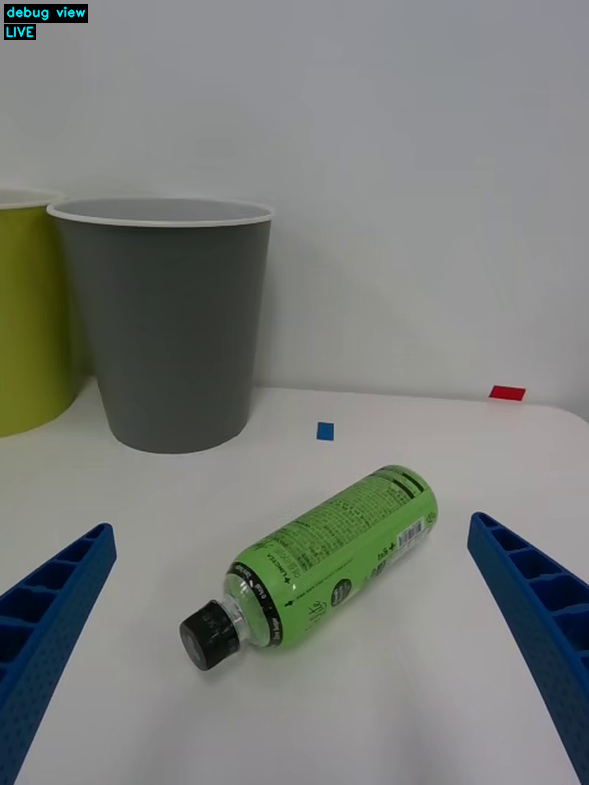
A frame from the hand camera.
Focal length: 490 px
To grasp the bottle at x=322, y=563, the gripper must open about 0.061 meters.
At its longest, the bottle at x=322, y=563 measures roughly 0.204 meters.
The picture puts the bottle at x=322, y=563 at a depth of 0.298 meters.
